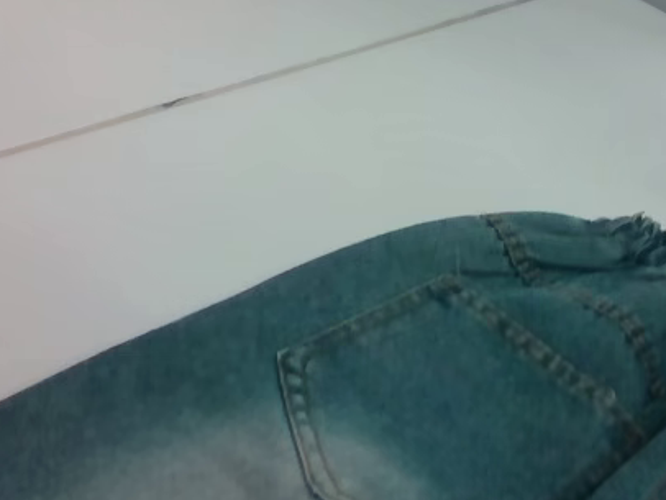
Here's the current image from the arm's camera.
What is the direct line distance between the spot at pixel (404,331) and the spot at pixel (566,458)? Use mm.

81 millimetres

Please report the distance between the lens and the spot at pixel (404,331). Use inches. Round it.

About 16 inches from the camera.

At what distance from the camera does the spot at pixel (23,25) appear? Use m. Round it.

0.53 metres from the camera.

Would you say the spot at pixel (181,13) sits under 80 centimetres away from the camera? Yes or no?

yes

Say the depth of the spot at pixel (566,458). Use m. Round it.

It's 0.36 metres away.

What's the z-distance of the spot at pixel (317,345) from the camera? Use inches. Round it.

Roughly 15 inches.

